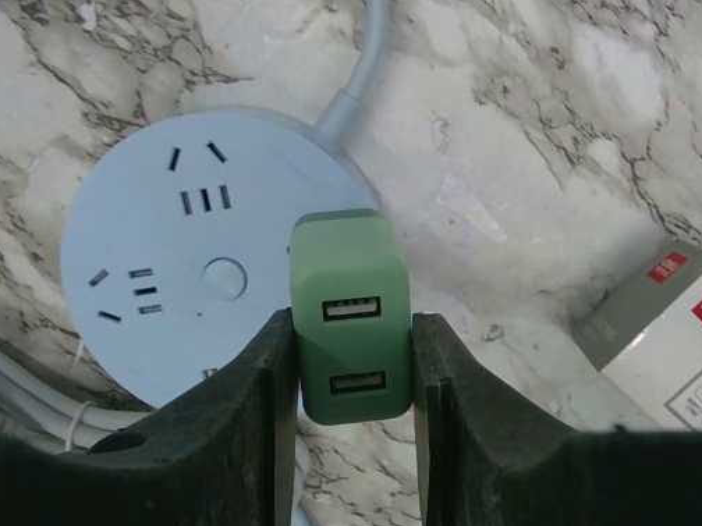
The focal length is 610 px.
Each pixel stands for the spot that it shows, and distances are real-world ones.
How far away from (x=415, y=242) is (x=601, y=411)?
4.08 inches

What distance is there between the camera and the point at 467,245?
8.83 inches

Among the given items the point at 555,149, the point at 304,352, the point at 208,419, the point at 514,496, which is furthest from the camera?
the point at 555,149

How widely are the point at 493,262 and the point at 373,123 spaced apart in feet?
0.224

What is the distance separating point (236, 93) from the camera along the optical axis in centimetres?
21.4

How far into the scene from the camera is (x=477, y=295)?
22.9 cm

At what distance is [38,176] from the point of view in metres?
0.225

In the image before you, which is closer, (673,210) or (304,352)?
(304,352)

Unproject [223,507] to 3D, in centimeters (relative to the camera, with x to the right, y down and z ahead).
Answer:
(-1.3, 2.4, 6.2)

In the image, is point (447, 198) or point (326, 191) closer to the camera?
point (326, 191)

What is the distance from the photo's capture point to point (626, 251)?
222 mm

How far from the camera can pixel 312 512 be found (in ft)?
0.847

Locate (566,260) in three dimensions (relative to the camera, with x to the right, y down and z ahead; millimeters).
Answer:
(82, -1, 224)

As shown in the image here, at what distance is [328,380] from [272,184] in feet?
0.269

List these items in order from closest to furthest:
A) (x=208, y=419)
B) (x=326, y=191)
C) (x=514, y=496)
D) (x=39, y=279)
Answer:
(x=514, y=496) < (x=208, y=419) < (x=326, y=191) < (x=39, y=279)

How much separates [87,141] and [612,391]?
0.222 m

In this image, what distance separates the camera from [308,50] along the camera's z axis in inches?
8.21

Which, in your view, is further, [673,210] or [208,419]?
[673,210]

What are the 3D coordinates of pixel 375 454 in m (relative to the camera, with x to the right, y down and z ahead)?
(0.010, 0.078, 0.249)

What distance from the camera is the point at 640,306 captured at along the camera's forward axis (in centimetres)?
20.2

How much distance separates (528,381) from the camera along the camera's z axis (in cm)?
23.8

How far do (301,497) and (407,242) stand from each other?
118 mm

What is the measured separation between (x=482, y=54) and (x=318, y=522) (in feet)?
0.654
